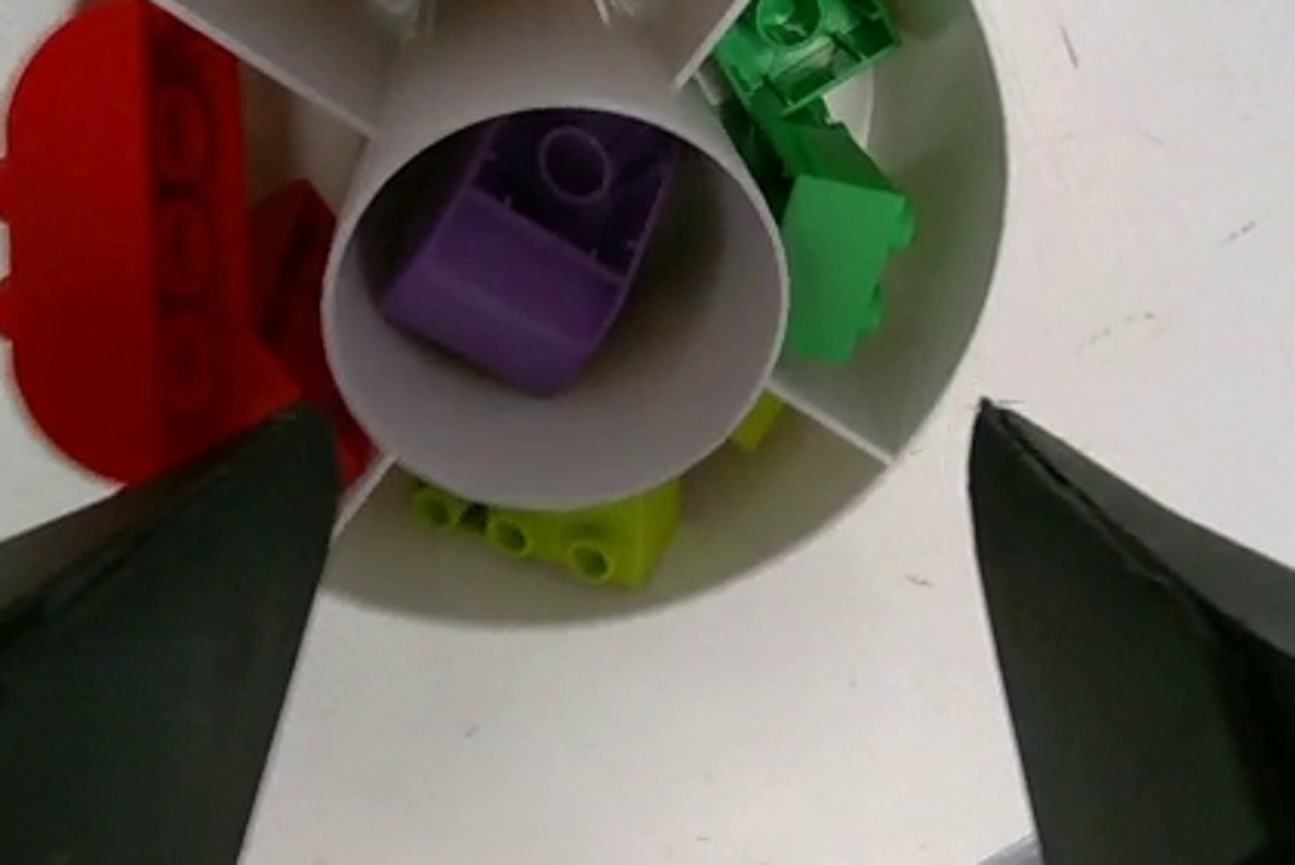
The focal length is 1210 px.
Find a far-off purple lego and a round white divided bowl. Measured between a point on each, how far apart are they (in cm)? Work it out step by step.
Far-off purple lego: at (521, 275), depth: about 18.1 cm
Round white divided bowl: at (364, 84), depth: about 17.9 cm
Difference across the image: about 3.7 cm
Depth difference = 18.1 - 17.9 = 0.2 cm
Total distance = sqrt(difference across the image^2 + depth difference^2) = sqrt(3.7^2 + 0.2^2) = 3.7 cm
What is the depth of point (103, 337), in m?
0.154
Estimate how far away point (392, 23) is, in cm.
21.5
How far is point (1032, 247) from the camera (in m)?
0.307
